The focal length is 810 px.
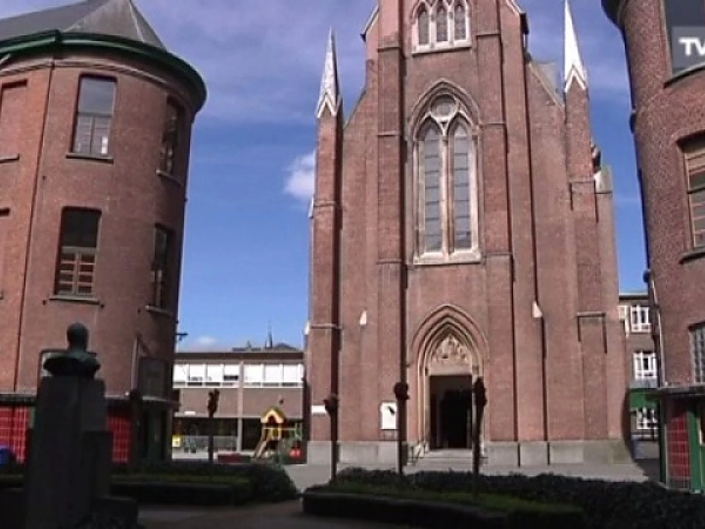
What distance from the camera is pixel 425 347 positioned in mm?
31824

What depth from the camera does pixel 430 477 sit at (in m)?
13.1

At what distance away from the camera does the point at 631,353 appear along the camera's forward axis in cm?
5977

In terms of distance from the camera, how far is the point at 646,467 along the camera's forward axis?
2680 centimetres

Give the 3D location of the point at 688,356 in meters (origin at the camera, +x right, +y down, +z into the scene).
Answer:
(7.46, 2.04, 17.77)

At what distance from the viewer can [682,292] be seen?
18.2 m

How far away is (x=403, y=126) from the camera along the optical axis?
3406 centimetres

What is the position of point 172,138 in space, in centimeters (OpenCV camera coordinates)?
(-579, -404, 2648)

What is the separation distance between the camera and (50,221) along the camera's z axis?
23.4 meters

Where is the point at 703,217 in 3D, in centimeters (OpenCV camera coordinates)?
(801, -108, 1826)

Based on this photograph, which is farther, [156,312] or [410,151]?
[410,151]

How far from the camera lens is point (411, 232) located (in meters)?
33.1

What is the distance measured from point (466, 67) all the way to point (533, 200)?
650 cm

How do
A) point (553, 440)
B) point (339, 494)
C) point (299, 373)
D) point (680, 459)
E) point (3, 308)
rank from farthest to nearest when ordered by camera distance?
point (299, 373) > point (553, 440) > point (3, 308) > point (680, 459) > point (339, 494)

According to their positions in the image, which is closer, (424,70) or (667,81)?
(667,81)

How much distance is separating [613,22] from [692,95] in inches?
206

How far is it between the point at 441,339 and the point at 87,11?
57.0 ft

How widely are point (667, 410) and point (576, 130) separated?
16.3 metres

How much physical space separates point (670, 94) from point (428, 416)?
16.6m

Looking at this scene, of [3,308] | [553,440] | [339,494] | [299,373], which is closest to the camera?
[339,494]

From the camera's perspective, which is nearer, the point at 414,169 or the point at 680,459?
the point at 680,459

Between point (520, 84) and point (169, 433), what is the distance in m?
19.4

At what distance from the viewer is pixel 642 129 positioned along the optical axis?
66.4 ft
